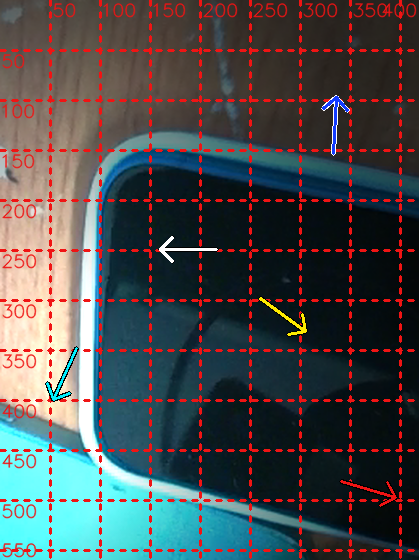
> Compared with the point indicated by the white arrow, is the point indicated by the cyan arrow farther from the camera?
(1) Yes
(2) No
(1)
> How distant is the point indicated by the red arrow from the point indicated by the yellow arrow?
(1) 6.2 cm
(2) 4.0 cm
(2)
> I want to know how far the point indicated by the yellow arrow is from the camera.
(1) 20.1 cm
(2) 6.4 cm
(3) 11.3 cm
(3)
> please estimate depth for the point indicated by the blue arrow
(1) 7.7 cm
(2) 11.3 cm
(2)
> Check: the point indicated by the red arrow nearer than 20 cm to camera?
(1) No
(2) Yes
(2)
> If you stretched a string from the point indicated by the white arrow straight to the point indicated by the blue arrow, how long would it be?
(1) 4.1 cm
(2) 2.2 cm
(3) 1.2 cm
(1)
